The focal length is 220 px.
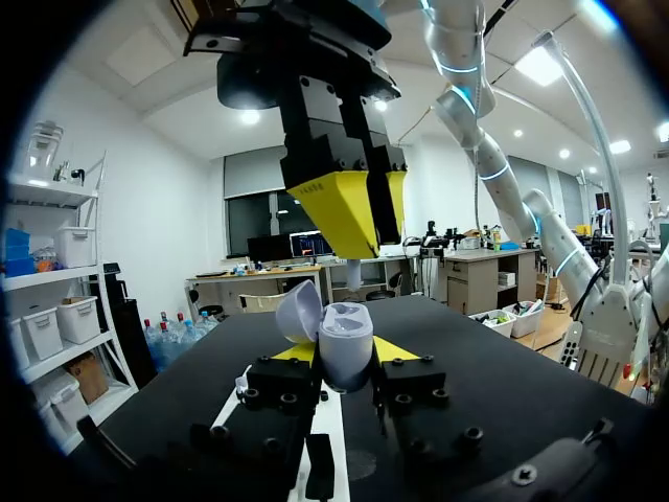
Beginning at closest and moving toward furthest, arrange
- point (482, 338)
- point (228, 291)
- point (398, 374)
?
point (398, 374) → point (482, 338) → point (228, 291)

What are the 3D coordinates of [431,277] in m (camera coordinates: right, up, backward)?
(1.025, -0.263, -2.465)

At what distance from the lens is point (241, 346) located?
0.423m

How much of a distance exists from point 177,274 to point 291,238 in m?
1.478

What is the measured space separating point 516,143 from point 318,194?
410.1cm

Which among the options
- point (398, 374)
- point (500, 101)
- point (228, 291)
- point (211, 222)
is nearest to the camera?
point (398, 374)

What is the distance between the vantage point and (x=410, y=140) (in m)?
2.902

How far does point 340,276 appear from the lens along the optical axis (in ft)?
9.213

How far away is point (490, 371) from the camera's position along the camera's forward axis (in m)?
0.238

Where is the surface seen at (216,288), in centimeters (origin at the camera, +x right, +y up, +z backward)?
(-171.0, -43.7, -257.5)

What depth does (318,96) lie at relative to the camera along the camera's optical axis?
0.065 m

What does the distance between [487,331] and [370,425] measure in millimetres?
319

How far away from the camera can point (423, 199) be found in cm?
289.2

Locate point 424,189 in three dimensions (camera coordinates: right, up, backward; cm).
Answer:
(113.8, 93.1, -288.7)

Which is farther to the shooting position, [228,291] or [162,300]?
[228,291]

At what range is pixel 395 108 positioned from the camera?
206.4cm

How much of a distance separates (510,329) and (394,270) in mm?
1582

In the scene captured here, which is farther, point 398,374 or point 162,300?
point 162,300

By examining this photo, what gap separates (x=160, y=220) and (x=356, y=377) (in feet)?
8.541

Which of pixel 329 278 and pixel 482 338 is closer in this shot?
pixel 482 338

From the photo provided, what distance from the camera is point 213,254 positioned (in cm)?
278.0

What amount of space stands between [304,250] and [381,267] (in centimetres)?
96.1

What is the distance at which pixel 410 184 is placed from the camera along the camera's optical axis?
289.4cm
